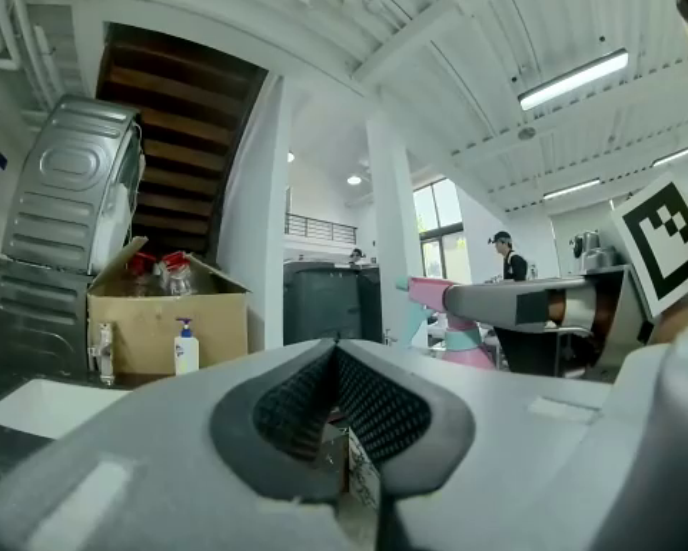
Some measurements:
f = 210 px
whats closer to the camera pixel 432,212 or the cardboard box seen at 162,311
cardboard box seen at 162,311
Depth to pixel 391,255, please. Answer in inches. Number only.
59.0
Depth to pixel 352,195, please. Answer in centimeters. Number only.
680.1
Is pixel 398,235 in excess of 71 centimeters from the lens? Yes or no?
Yes
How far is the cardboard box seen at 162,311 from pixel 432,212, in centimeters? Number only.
629.2
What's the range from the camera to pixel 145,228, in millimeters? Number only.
1735
